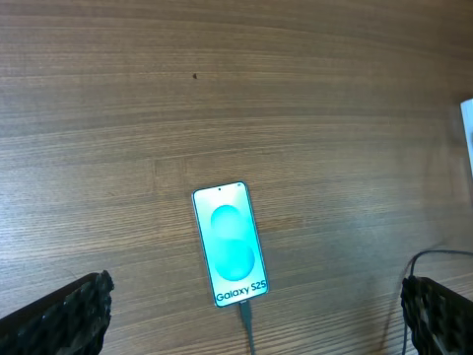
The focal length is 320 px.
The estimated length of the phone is 0.14 m.
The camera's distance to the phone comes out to 0.40 m.
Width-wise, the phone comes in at 0.07 m.
